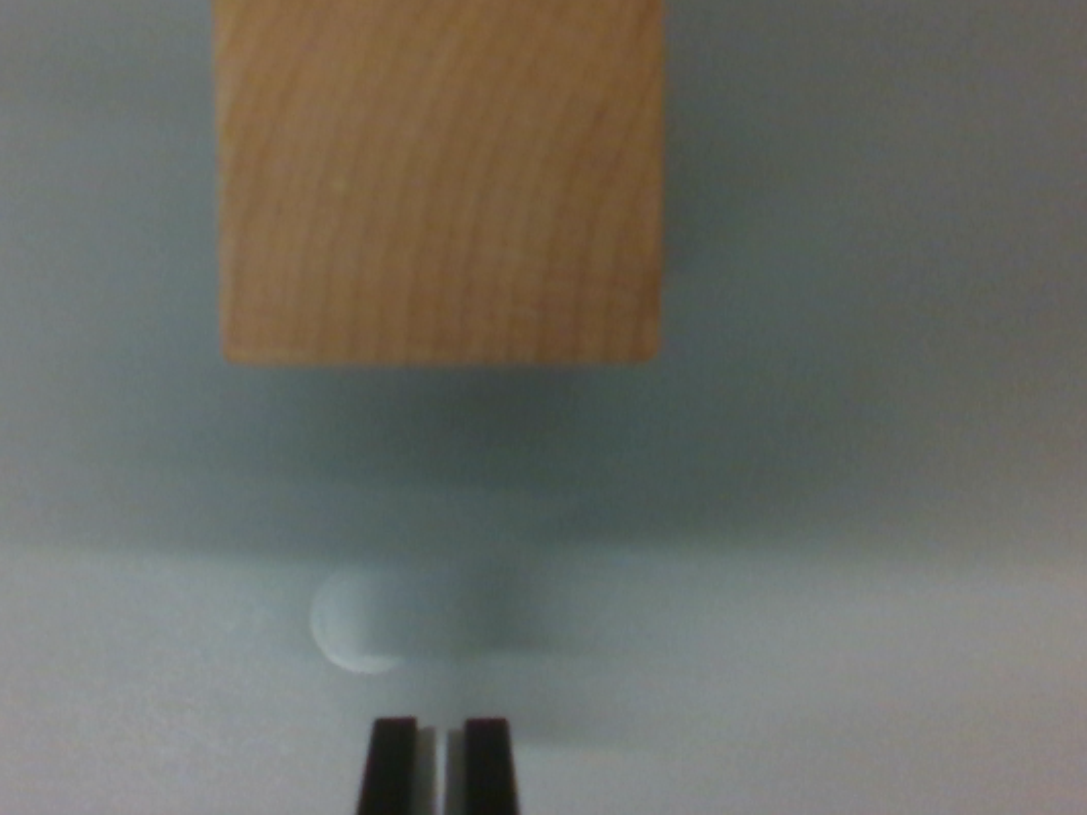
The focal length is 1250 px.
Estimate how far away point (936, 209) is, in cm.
16.6
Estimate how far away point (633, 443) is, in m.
0.168
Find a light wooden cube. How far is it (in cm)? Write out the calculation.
Pixel: (443, 82)
Opposite edges: (220, 140), (660, 140)
Size in the image = 660 - 220 = 440 px
Real size ~ 4.3 cm
Distance from the camera = focal length * real size / size in the image = 1250 * 4.3 / 440 = 12.2 cm
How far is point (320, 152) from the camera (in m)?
0.123
